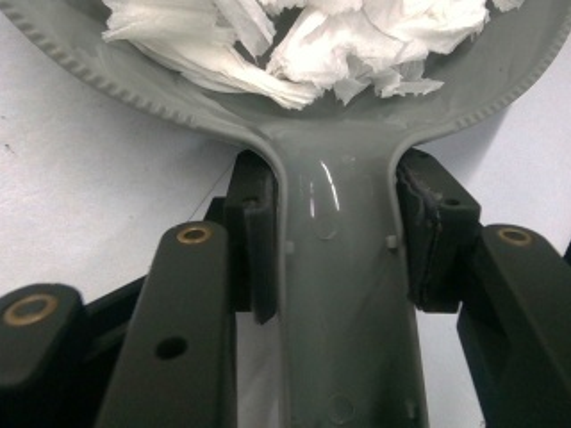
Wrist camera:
the camera and the point at (377, 370) less than 4 inches apart? Answer yes or no.
yes
Distance of the point at (132, 68) from the lens (inches)? Digits only.
3.6
Tell me the distance between the point at (306, 97) and the point at (297, 293). Report lengths in inches. Digits only.
2.0
Distance of the point at (297, 293) from the lens (inches)? Digits only.
3.3
Tell me if the point at (530, 122) is nearer to the camera than 8.4 inches. Answer yes or no.
yes
Looking at this photo, is the point at (197, 164) farther from the camera than the point at (416, 296)? Answer yes or no.
yes
Please give distance of the point at (132, 68) from the point at (530, 122). Report lengths in inches. Digits only.
5.0
